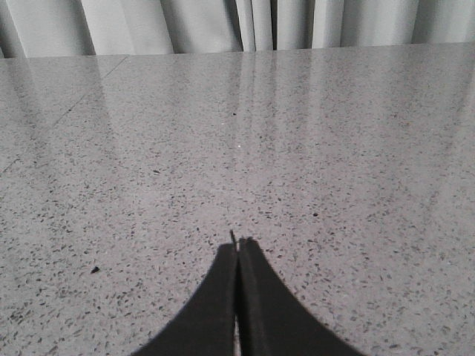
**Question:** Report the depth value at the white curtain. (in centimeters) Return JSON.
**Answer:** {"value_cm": 59.5}

